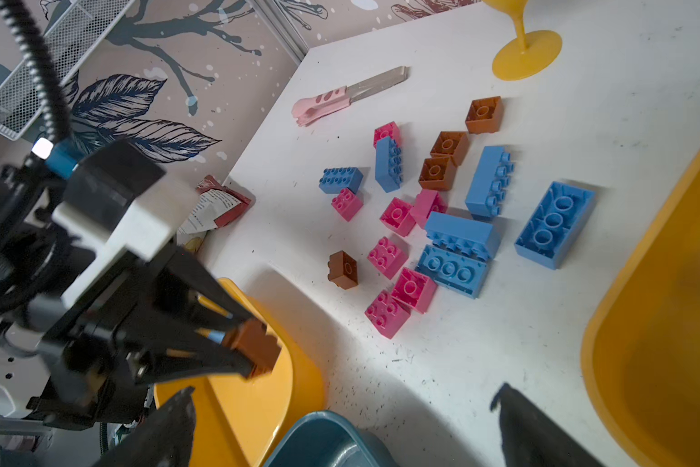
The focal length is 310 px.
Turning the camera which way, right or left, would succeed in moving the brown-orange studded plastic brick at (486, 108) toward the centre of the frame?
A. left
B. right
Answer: B
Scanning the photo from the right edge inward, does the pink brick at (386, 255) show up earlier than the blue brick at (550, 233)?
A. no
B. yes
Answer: A
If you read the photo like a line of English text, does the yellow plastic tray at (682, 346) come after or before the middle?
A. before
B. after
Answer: B
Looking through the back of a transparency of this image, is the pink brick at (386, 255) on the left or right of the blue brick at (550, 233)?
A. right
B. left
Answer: A
